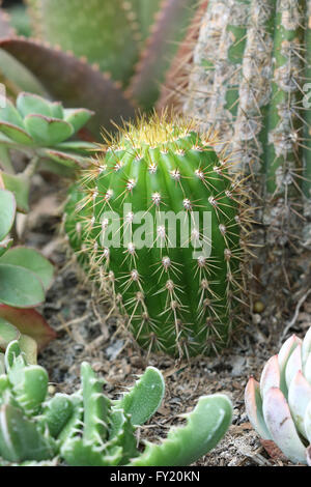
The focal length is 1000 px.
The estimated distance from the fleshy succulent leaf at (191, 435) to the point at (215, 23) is twenty-five centimetres.
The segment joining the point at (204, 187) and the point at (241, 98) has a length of eight centimetres.
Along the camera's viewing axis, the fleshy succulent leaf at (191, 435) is forty-two centimetres out.
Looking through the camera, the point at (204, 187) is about fifty centimetres away.
